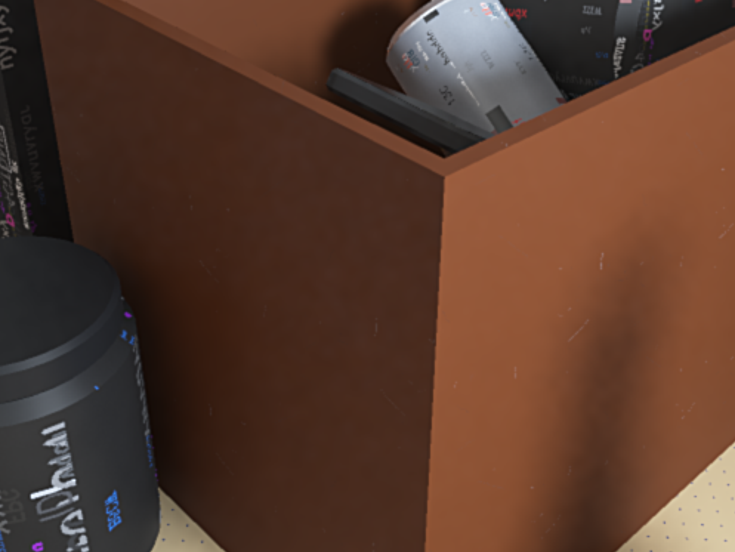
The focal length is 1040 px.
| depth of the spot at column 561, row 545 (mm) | 386 |
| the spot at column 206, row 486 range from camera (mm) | 419 |
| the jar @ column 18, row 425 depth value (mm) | 344 |
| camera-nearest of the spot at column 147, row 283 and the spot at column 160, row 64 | spot at column 160, row 64 |
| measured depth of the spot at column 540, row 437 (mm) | 335 |
